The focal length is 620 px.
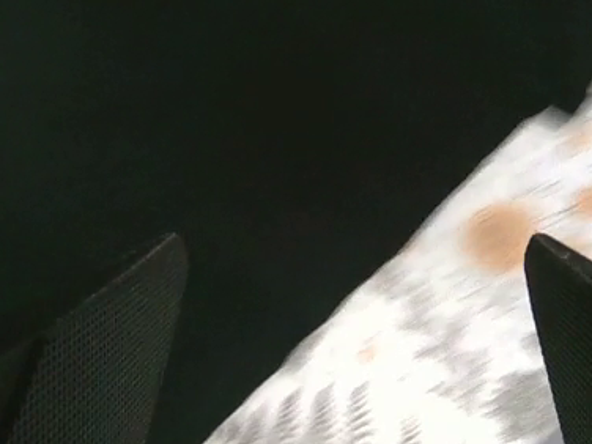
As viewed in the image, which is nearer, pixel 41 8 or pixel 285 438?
pixel 41 8

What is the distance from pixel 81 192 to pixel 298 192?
0.10 m

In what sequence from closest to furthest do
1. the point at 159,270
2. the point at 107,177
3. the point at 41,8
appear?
the point at 159,270, the point at 41,8, the point at 107,177

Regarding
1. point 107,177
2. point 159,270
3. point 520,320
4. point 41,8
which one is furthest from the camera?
point 520,320

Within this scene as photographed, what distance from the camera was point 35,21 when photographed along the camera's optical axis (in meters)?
0.28

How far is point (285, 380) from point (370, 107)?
15.6 centimetres

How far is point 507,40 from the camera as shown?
29.3cm

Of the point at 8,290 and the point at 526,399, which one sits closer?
the point at 8,290

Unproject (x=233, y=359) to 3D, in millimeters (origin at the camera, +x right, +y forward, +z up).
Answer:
(-32, 343, -73)

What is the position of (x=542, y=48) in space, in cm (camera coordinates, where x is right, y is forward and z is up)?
(12.4, 29.5, 8.7)

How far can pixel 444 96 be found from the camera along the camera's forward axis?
30.1 cm

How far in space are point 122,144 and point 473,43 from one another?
0.584 ft

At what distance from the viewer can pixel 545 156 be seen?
0.31 meters

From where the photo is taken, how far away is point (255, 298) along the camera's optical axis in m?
0.33

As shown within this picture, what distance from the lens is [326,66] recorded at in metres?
0.29

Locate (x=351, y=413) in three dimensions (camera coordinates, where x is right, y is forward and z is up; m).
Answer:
(0.032, 0.357, -0.107)

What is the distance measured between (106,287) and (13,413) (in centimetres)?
3.1

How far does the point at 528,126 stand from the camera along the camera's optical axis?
0.31 m

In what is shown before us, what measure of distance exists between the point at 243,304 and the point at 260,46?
13.3 cm

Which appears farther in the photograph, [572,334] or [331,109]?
[331,109]

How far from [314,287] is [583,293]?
0.747 ft

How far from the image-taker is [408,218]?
321mm

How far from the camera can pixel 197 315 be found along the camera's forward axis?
33.4 centimetres
